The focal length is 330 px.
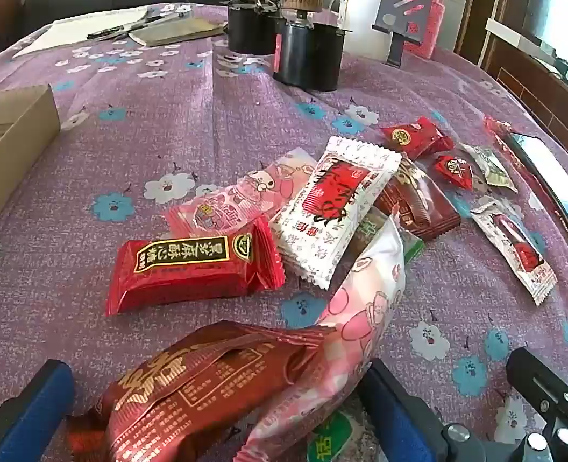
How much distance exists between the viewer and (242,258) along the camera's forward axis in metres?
0.123

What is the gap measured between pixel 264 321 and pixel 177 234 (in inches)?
2.18

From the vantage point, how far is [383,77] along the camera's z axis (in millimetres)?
303

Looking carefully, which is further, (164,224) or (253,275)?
(164,224)

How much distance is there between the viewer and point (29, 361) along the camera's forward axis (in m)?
0.092

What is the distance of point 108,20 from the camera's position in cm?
41.5

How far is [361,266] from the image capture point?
0.329 ft

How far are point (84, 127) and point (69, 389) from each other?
0.594ft

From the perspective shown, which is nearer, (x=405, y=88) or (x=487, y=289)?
(x=487, y=289)

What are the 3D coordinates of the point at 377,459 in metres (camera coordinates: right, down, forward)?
(0.038, 0.078, 0.095)

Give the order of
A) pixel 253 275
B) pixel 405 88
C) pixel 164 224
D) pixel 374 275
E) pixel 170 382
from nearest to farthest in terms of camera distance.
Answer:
pixel 170 382, pixel 374 275, pixel 253 275, pixel 164 224, pixel 405 88

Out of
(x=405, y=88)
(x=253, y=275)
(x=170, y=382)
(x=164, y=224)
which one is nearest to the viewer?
(x=170, y=382)

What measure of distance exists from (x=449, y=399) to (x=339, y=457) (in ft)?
0.182

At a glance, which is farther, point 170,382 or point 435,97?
point 435,97

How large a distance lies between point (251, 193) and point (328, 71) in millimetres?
166

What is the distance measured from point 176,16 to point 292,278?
0.479 metres

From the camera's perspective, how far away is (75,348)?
0.101 metres

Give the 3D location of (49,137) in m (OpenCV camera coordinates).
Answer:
(-0.154, -0.069, 0.178)

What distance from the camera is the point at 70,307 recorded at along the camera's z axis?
0.364ft

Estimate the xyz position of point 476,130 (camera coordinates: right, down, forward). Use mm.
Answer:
(196, -102, 281)

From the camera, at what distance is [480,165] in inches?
9.20

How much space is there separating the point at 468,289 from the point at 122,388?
163 millimetres

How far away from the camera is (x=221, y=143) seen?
19.5cm
